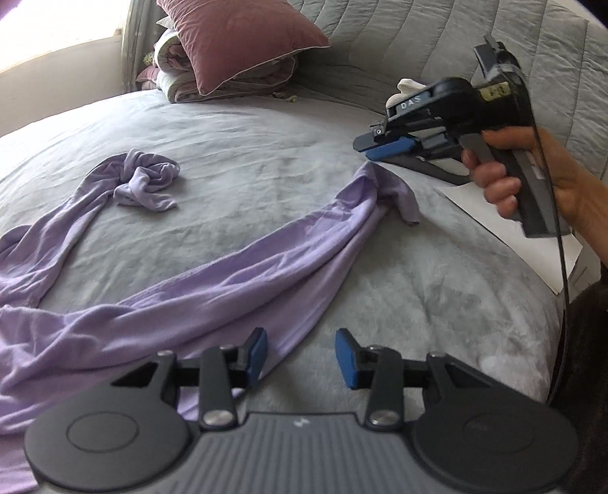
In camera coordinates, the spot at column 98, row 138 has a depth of 45 cm.
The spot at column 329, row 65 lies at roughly 82 cm from the camera.
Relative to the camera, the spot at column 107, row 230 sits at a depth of 22 cm.
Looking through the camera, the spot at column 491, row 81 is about 16 cm away.
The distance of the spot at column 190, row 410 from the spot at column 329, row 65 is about 107 cm.
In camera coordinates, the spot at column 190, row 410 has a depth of 12 cm.
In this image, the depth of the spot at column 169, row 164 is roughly 30 cm.
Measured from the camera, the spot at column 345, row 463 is 5 cm away.
